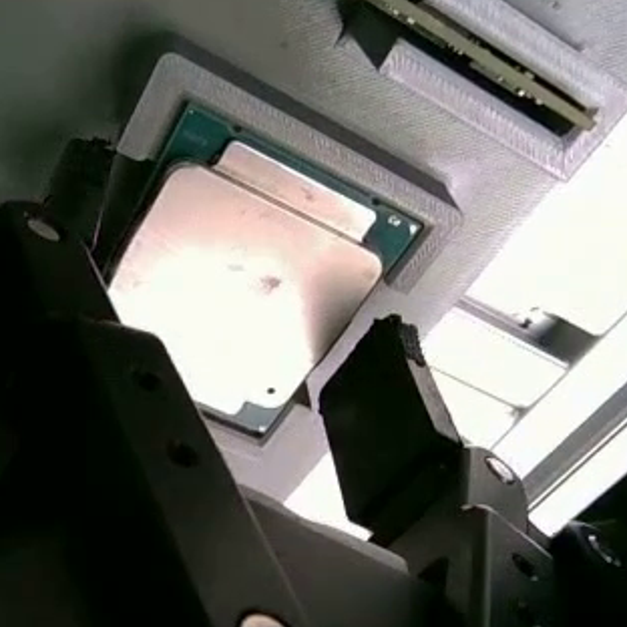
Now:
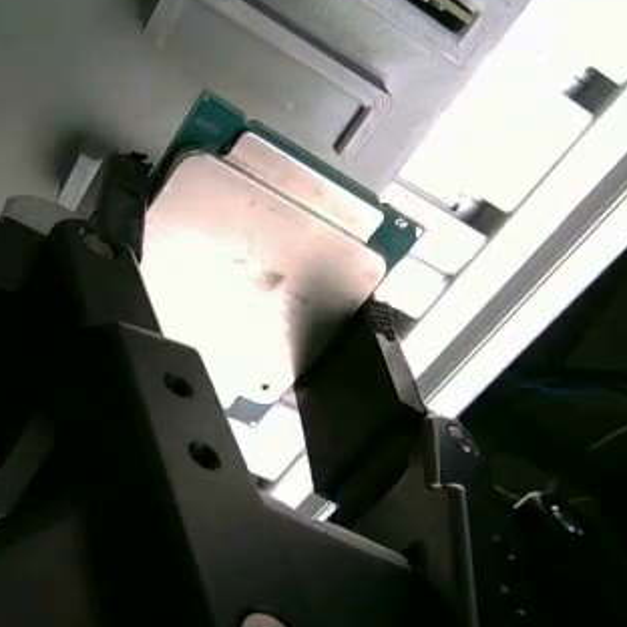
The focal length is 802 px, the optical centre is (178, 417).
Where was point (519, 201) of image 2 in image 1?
[611, 324]
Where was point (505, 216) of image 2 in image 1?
[592, 339]
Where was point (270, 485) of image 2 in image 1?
out of view
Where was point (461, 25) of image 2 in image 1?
[568, 126]
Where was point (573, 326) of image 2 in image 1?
hidden
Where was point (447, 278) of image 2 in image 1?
[519, 410]
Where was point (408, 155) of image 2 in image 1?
[478, 272]
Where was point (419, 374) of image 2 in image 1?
hidden
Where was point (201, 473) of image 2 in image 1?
on the gripper
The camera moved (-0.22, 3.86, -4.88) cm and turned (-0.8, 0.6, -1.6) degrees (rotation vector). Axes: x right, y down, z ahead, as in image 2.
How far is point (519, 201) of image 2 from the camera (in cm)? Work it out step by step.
Match in image 1: (611, 324)
Lens distortion: small
Corrected for the turn = (611, 324) rotated by (0.8, -0.6, 1.6) degrees = (603, 325)
Disparity in y = 325 - 201 = 124 px
Pixels from centre = 325 - 417 = -92 px
Depth = (focal length * move down - pixels from centre * move ahead) / disparity = (802 * 3.86 - (-92) * (-4.88)) / 124 = (3095.72 - 448.96) / 124 = 2646.76 / 124 = 21.3 cm
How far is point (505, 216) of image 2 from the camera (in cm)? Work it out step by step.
Match in image 1: (592, 339)
Lens distortion: small
Corrected for the turn = (592, 339) rotated by (0.8, -0.6, 1.6) degrees = (584, 340)
Disparity in y = 340 - 216 = 124 px
Pixels from centre = 340 - 417 = -77 px
Depth = (focal length * move down - pixels from centre * move ahead) / disparity = (802 * 3.86 - (-77) * (-4.88)) / 124 = (3095.72 - 375.76) / 124 = 2719.96 / 124 = 21.9 cm
